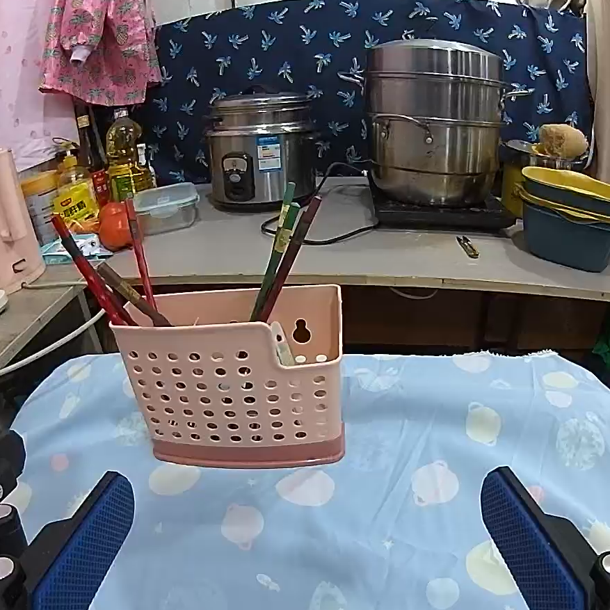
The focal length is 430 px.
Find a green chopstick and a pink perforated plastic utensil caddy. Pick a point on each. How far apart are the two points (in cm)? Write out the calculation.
Green chopstick: pixel (272, 266), depth ≈ 33.9 cm
Pink perforated plastic utensil caddy: pixel (218, 398), depth ≈ 34.7 cm
Gap across the image ≈ 11.5 cm
Depth gap = 34.7 − 33.9 = 0.8 cm
Straight-line distance = √(gap across the image² + depth gap²) = √(11.5² + 0.8²) = 11.5 cm
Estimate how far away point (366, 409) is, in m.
0.422
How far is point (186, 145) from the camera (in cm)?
113.7
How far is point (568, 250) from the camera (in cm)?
63.7
